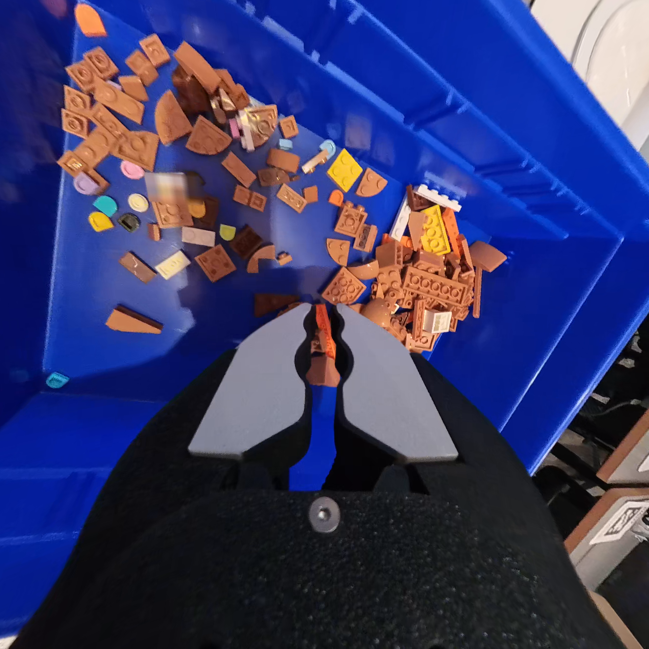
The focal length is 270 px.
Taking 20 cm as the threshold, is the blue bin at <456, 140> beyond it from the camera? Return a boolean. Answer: False
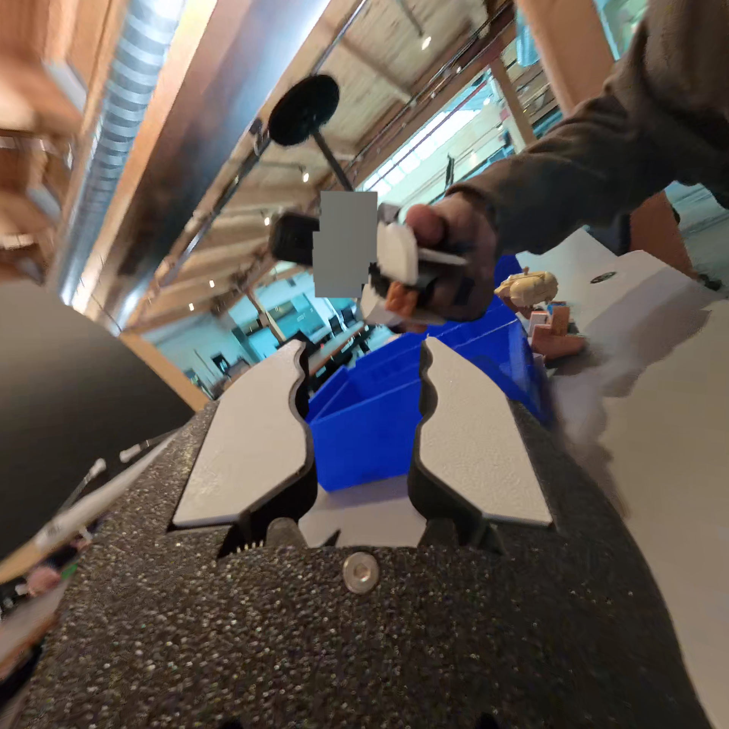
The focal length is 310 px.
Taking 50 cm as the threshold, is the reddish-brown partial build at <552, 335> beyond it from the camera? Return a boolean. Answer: False
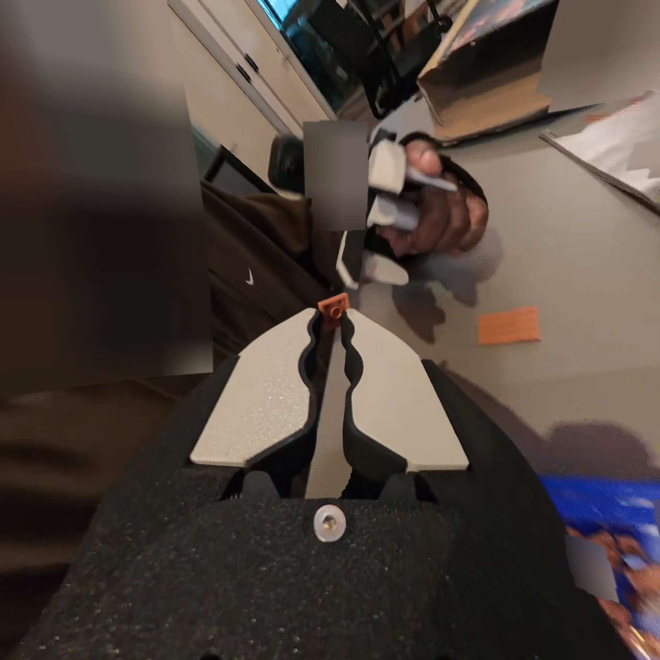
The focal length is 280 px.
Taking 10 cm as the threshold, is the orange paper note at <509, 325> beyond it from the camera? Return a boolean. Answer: True
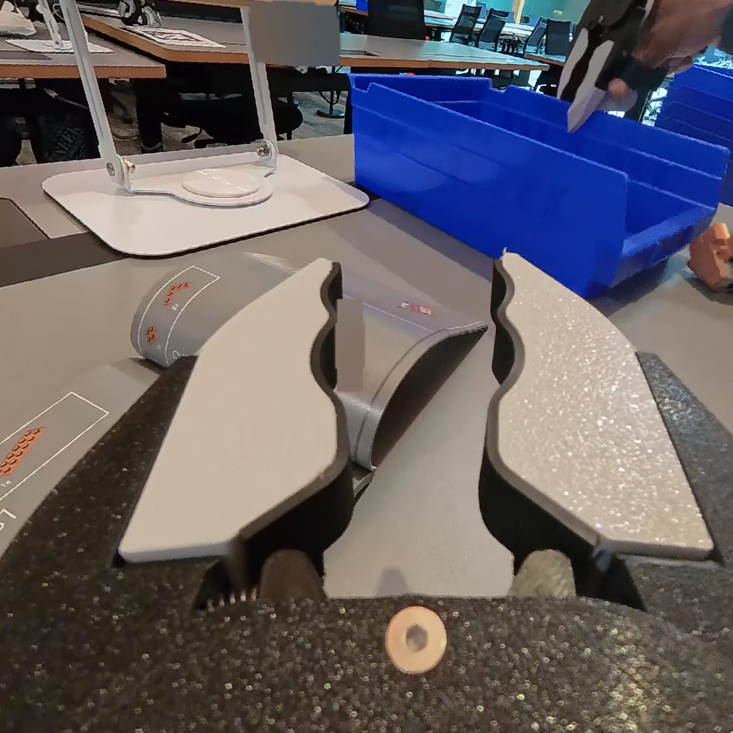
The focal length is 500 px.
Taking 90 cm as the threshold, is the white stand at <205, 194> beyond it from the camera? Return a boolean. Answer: False
